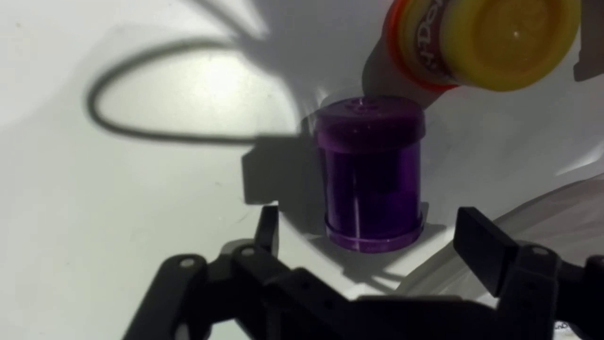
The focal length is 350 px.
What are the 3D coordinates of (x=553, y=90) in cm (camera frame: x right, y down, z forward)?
(12.2, -4.0, 16.9)

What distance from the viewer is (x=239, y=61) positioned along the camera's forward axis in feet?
0.520

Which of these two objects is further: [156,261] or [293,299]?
[156,261]

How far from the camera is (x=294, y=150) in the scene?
0.177 meters

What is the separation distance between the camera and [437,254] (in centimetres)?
20.5

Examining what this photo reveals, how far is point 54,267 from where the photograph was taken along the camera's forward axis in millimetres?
201

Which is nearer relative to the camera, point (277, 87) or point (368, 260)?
point (277, 87)

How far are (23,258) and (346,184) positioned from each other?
190 mm

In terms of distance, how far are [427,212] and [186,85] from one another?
0.469 feet

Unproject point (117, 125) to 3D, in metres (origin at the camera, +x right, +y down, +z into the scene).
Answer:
(-0.090, -0.023, 0.169)

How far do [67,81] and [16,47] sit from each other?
2.3cm

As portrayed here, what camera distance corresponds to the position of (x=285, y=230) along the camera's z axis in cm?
19.5

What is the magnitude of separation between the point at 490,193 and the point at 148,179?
18.4 cm

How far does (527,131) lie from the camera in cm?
17.7

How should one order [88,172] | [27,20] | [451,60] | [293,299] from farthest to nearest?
[88,172]
[27,20]
[451,60]
[293,299]

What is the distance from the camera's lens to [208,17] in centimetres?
15.1

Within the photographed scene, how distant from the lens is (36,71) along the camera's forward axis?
15.7 centimetres

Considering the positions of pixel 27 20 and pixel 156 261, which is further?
pixel 156 261

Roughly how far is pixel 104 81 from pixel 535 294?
0.600 feet

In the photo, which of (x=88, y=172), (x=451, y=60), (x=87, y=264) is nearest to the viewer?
(x=451, y=60)

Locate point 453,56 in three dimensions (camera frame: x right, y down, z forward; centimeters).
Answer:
(4.9, -3.8, 11.3)

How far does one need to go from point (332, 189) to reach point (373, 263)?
7.6 centimetres

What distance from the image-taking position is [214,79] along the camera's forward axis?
0.161 meters
